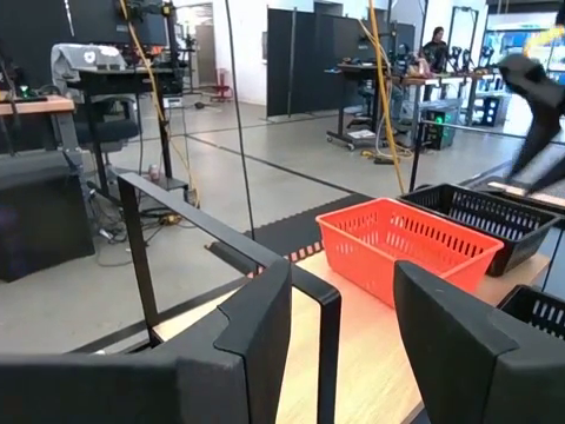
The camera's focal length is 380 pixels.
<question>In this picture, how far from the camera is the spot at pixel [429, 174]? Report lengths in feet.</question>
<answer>Roughly 10.5ft.</answer>
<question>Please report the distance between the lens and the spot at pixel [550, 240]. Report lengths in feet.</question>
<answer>Roughly 1.9ft.</answer>
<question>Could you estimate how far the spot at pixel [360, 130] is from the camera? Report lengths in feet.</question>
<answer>Roughly 15.0ft.</answer>
